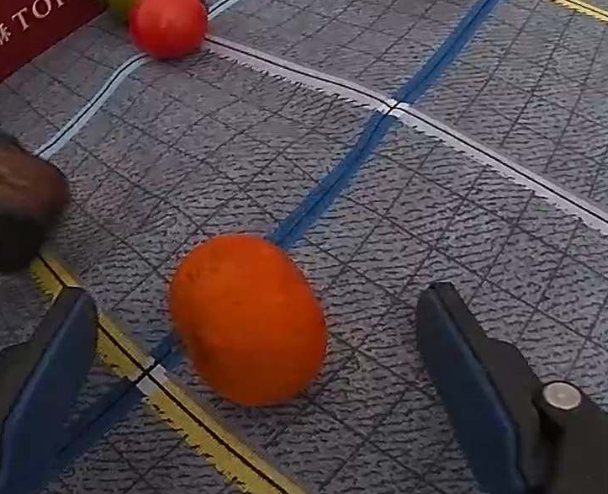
Subtracting the depth of the orange fruit at 249,318 from that of the red fruit at 169,19 gives 8.0 centimetres.
The range from the camera to the point at 108,321 is 13.6 centimetres.
The orange fruit at 249,318 and the red fruit at 169,19 are 13.4 centimetres apart.
From the viewpoint of this photo, the point at 6,97 is 19.9 centimetres away.
The range from the camera to the point at 393,111 is 16.5 centimetres.
The point at 129,9 and the point at 66,13 sit about 4.3 centimetres from each other.
